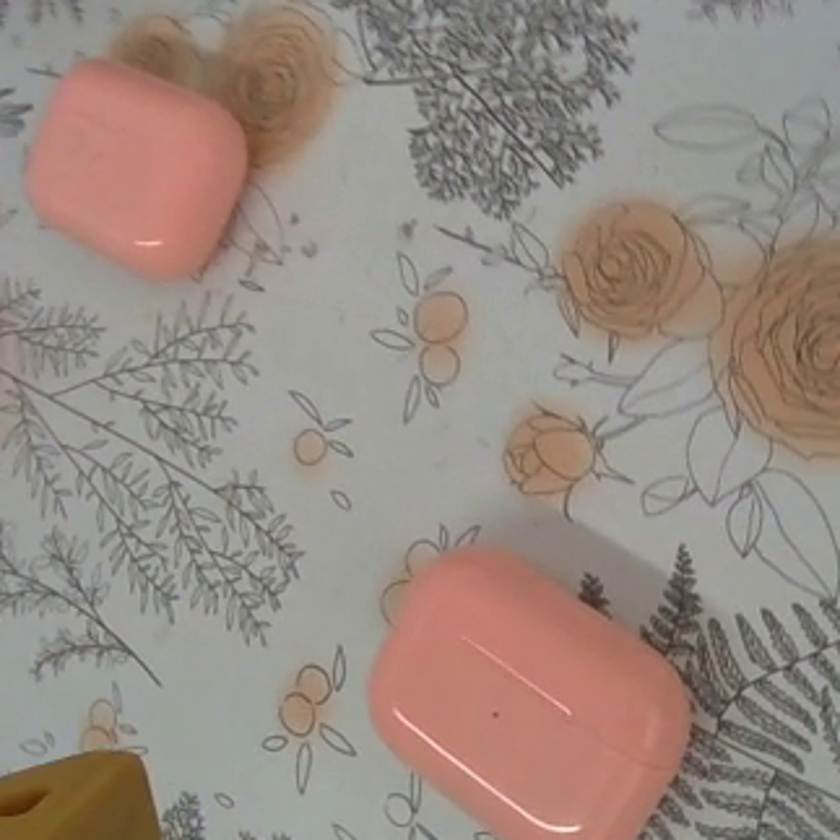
Would a finger opening of 9 centimetres be wide enough for the salmon-pink charging case located at (516, 698)? Answer in JSON.
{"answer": true}
The leaf-print cloth located at (791, 224) is the target. Which way does the salmon-pink charging case located at (516, 698) have to move in the image to reach it, right or left? Answer in JSON.
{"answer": "right"}
In the photo, compared with the salmon-pink charging case located at (516, 698), is the leaf-print cloth located at (791, 224) down or up? Answer in JSON.
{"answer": "up"}
